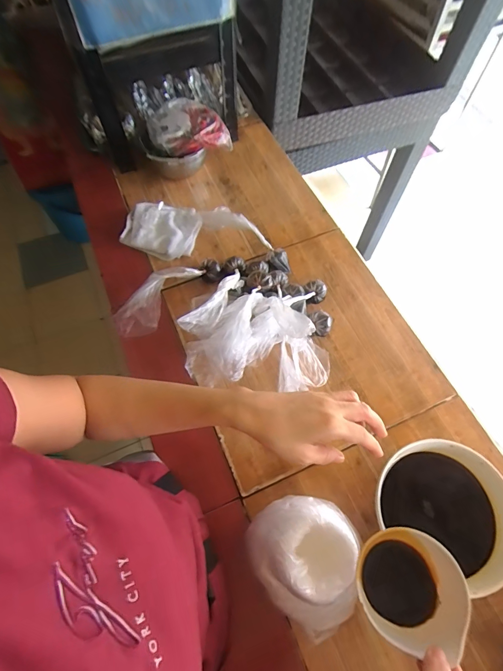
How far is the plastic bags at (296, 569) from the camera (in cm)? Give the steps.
Edge pixels: (315, 497), (315, 643)
True span ≈ 18.4 cm
Apparent span = 643 − 497 = 146 px
Focal length ≈ 350 px
Distance = focal length × true span ÷ apparent span = 350 × 18.4 ÷ 146 = 44.1 cm
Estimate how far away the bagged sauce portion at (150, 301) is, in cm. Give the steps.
Edge pixels: (187, 267), (122, 337)
True span ≈ 17.8 cm
Apparent span = √((187 − 122)² + (337 − 267)²) = 96 px
Distance = focal length × true span ÷ apparent span = 350 × 17.8 ÷ 96 = 64.9 cm
